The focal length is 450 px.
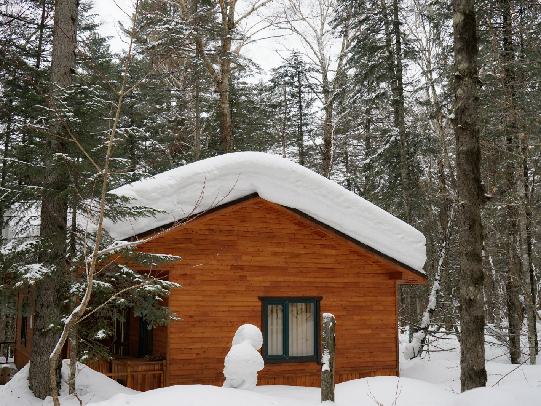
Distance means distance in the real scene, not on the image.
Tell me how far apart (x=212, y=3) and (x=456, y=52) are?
48.9ft

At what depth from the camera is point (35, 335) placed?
330 inches

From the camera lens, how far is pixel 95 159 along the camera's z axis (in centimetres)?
808

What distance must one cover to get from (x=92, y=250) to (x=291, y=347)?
5.39 metres

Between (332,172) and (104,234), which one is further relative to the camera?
(332,172)

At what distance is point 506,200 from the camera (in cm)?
794

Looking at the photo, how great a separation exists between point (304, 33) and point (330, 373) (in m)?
22.3

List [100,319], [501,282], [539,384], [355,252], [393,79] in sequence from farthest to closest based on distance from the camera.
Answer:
1. [501,282]
2. [393,79]
3. [355,252]
4. [539,384]
5. [100,319]

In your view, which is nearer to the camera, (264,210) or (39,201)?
(39,201)

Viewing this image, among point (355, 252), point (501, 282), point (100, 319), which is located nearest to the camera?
point (100, 319)

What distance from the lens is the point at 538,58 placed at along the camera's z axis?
9993 millimetres

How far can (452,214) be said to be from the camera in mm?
14234

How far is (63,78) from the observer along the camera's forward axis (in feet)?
29.6

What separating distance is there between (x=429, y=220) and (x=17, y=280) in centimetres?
1807

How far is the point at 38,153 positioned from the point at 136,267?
294 cm

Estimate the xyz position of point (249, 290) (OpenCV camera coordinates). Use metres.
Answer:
(-0.48, 2.06, 10.62)

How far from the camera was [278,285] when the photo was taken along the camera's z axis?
1086 centimetres

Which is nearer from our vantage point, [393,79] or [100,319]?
[100,319]

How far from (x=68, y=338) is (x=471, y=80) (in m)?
7.53

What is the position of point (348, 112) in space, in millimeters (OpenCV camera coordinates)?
(3457, -4018, 19920)

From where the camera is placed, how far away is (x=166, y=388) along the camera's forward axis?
6.46 meters

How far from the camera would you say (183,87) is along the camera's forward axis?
2320 centimetres

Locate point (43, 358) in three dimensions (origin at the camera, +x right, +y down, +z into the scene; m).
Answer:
(-4.13, 2.84, 8.35)
